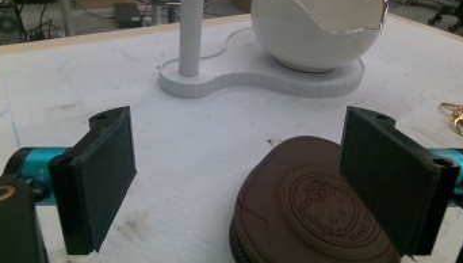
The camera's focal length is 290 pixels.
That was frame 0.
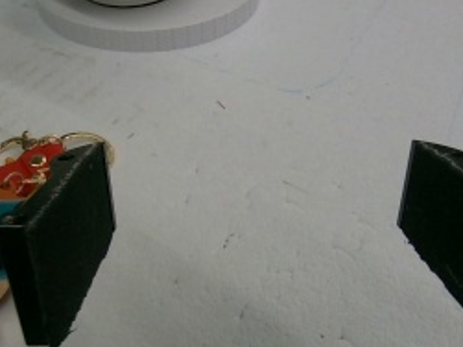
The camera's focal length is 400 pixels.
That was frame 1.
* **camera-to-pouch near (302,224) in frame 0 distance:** 15.5 cm
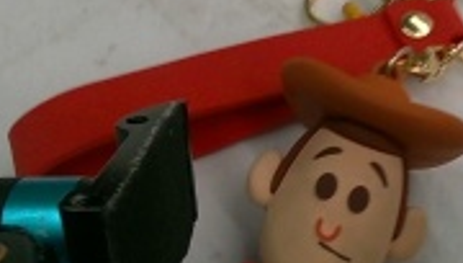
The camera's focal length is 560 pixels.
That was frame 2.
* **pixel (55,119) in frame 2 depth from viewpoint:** 12.3 cm
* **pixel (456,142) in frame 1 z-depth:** 21.6 cm
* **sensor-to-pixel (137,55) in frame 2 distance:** 15.0 cm
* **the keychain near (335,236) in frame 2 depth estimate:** 9.8 cm
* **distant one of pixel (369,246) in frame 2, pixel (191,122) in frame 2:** pixel (191,122) in frame 2
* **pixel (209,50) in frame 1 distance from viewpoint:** 26.5 cm
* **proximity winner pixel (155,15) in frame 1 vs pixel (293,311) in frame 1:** pixel (293,311) in frame 1
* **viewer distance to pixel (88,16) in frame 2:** 15.9 cm
